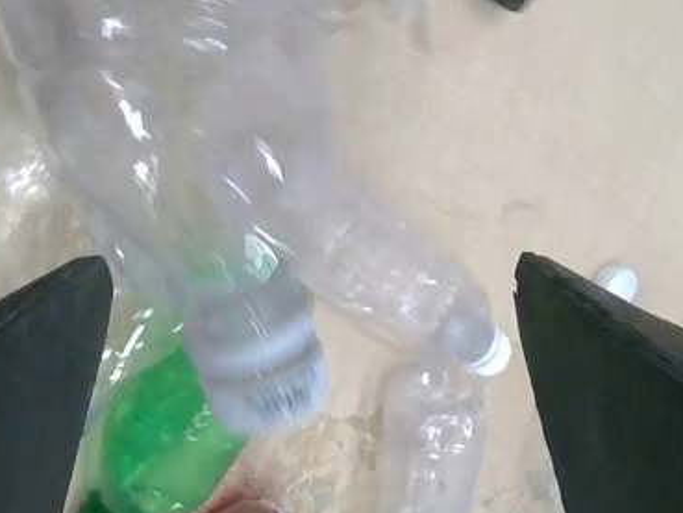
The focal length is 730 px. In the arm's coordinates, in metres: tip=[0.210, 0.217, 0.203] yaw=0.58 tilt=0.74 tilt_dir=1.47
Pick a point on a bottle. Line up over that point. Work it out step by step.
Bottle: at (435, 415)
Spot straight below the gripper: (85, 100)
Gap right in the image ≈ 0.163 m
Gap up in the image ≈ -0.188 m
Image right, in the arm's axes = (cos(yaw), sin(yaw)) = (cos(0.58), sin(0.58)) = (0.836, 0.548)
Image up, in the arm's axes = (-sin(yaw), cos(yaw)) = (-0.548, 0.836)
Move = gap right × image right + gap up × image up = 0.163 × (0.836, 0.548) + (-0.188) × (-0.548, 0.836) = (0.239, -0.068) m
Target = tip + move = (0.210, 0.217) + (0.239, -0.068) = (0.449, 0.149) m
Length of the move = √(0.239² + (-0.068)²) = 0.248 m
Lined up before the move (within 0.02 m)? 0.248 ≥ 0.02, so no
